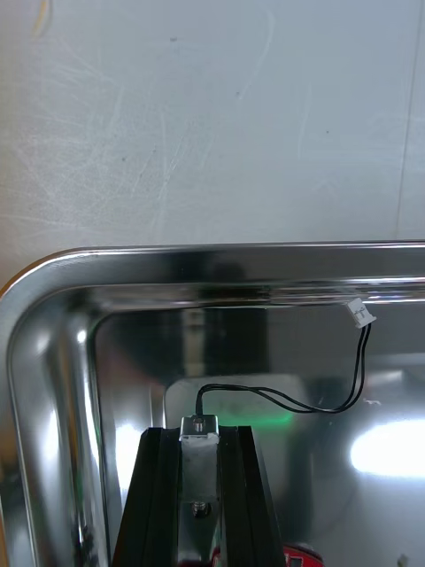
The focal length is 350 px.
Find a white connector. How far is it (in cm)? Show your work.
Pixel: (358, 312)
Opposite edges: (354, 299), (367, 325)
Apparent size = sqrt((367 - 354)^2 + (325 - 299)^2) = 29 px
Physical size: about 1.3 cm
Depth = focal length * physical size / apparent size = 350 * 1.3 / 29 = 15.7 cm
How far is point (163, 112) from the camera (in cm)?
12.8
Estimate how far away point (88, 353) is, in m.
0.141
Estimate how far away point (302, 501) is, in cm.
16.1
